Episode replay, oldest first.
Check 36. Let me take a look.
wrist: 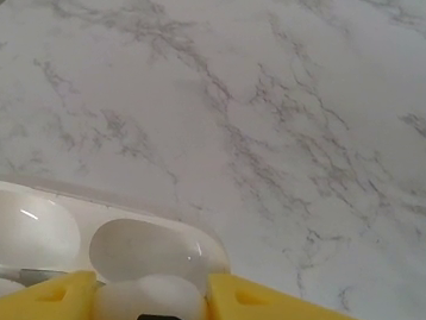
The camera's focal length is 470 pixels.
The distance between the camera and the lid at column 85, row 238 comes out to 9.7 cm.
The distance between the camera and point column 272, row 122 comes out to 49.1 cm.
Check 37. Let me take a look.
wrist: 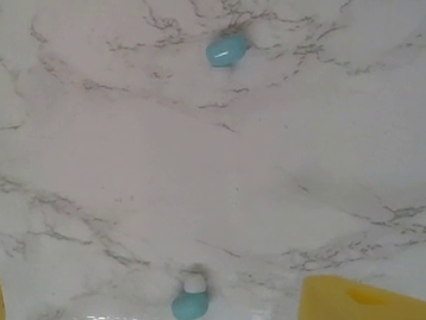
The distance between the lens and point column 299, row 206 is 25.9 cm.
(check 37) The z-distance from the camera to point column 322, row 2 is 24.2 cm.
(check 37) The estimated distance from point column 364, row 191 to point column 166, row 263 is 11.6 cm.
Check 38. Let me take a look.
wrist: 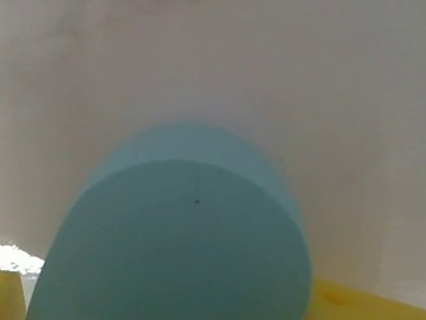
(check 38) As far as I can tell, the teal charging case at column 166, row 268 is 7.5 cm from the camera.
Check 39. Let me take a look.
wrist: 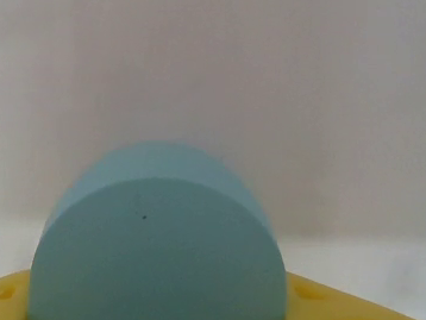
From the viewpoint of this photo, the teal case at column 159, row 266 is 6.8 cm away.
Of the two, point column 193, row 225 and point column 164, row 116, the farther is point column 164, row 116.
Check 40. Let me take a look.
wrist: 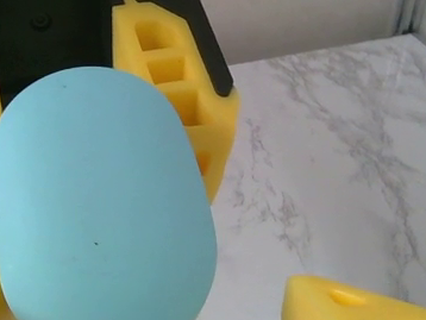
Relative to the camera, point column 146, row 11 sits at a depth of 12.3 cm.
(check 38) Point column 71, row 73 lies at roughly 8.5 cm from the camera.
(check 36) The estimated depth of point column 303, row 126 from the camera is 48.3 cm.
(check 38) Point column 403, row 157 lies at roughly 9.1 cm from the camera.
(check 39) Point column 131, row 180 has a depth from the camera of 6.6 cm.
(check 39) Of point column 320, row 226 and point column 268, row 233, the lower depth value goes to point column 268, row 233.
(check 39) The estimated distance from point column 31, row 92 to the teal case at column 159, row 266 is 5.4 cm.
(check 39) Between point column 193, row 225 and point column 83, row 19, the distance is 5.4 cm.
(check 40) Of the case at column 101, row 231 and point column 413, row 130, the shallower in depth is the case at column 101, row 231.
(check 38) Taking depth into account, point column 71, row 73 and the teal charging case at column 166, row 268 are 4.0 cm apart.
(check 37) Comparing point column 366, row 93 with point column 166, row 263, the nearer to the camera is point column 366, row 93.
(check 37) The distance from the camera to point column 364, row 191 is 25.0 cm.
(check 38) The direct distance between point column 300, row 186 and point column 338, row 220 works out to 1.0 cm.
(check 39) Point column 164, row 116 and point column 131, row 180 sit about 3.9 cm from each other.
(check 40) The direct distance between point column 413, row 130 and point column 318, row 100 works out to 12.7 cm.
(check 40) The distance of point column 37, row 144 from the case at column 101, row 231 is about 2.1 cm.
